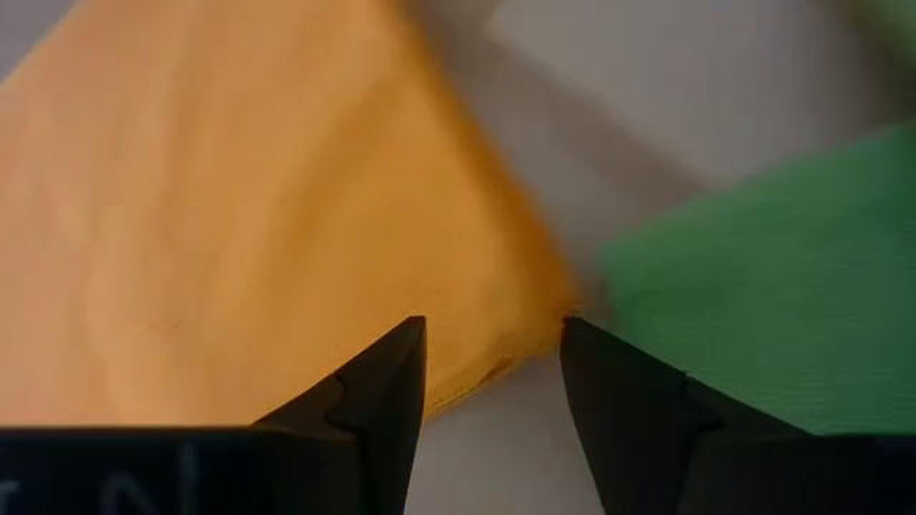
Prompt: Which direction and how far sideways to align the fingertips with the orange microfiber towel at (262, 202), in meters?
Response: Left 0.072 m

Prompt: How far should the fingers shift up or down, in the wrist frame, to be in line with the orange microfiber towel at (262, 202), in meters?
Response: Up 0.024 m

Prompt: Compute the distance along the gripper's forward axis from the finger tips to the orange microfiber towel at (262, 202). Measure in meters.
Response: ~0.045 m

